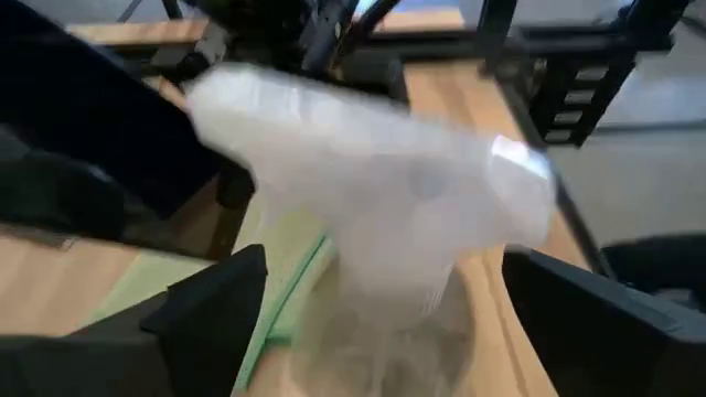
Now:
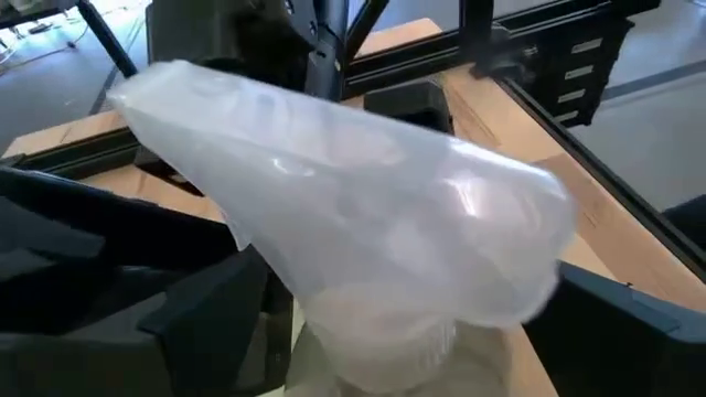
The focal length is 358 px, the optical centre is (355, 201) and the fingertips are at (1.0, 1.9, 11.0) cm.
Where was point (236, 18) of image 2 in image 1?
out of view
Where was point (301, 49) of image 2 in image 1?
[303, 9]
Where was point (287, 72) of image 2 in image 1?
[288, 23]
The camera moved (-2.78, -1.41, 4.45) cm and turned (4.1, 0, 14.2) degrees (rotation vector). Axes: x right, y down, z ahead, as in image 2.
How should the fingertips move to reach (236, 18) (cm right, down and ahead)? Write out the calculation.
Match in image 1: out of view, so can't triangulate
Estimated depth ≈ 14.3 cm
Right of the camera = (x - centre x) · depth / focal length = (236 - 355) · 14.3 / 358 = -4.8 cm
Down from the camera = (y - centre y) · depth / focal length = (18 - 201) · 14.3 / 358 = -7.3 cm
Offset = (right, down, depth) - fingertips = (-4.8, -7.3, 14.3) - (1.0, 1.9, 11.0) = (-5.8, -9.2, 3.3) cm
Between the fingers? no
